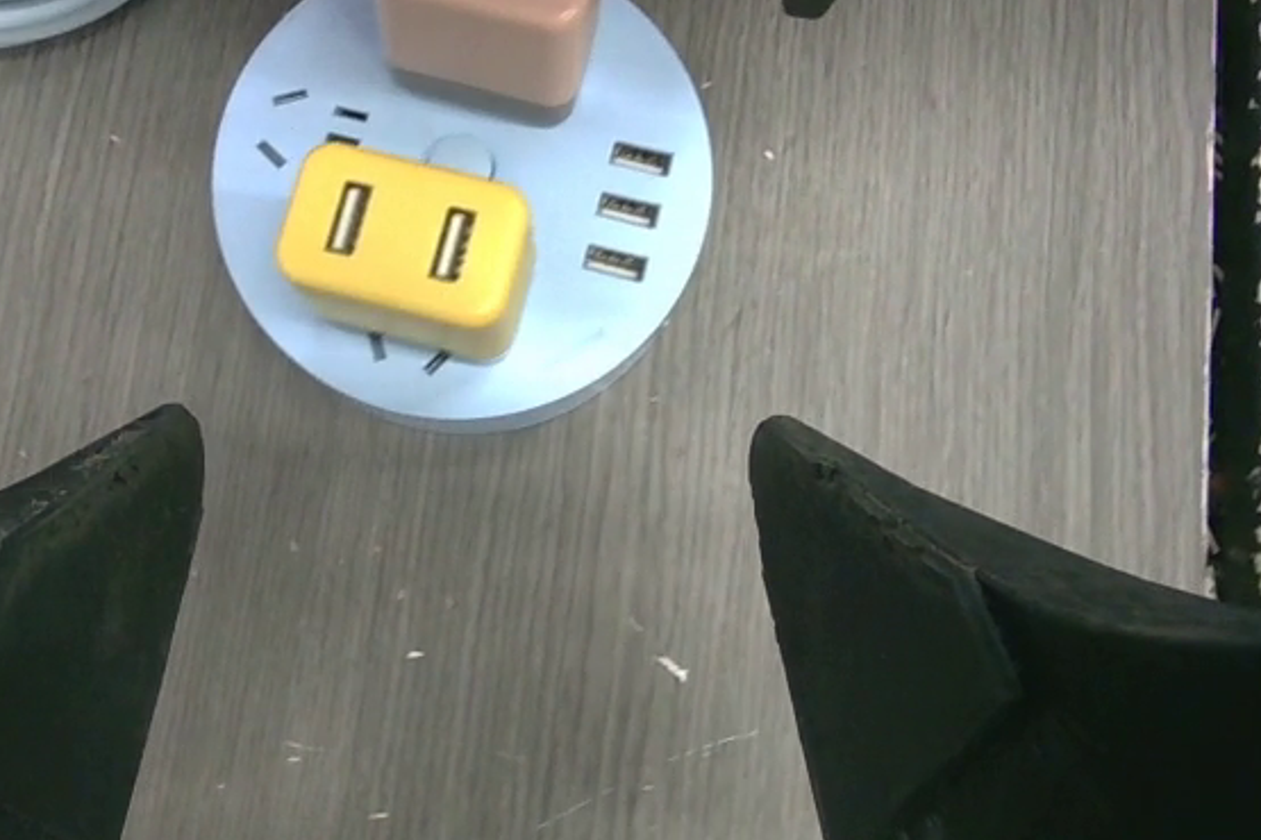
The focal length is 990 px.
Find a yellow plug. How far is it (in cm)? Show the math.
Pixel: (407, 234)
Edge pixels: (286, 214), (528, 285)
Apparent span = sqrt((528 - 286)^2 + (285 - 214)^2) = 252 px
Physical span ≈ 4.2 cm
Distance from the camera = focal length * physical span / apparent span = 990 * 4.2 / 252 = 16.5 cm
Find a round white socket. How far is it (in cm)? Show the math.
Pixel: (607, 171)
Edge pixels: (212, 185), (708, 222)
Apparent span = sqrt((708 - 212)^2 + (222 - 185)^2) = 497 px
Physical span ≈ 10.6 cm
Distance from the camera = focal length * physical span / apparent span = 990 * 10.6 / 497 = 21.1 cm
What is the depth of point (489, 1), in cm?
17.0
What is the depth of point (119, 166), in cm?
24.5
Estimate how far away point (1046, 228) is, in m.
0.235
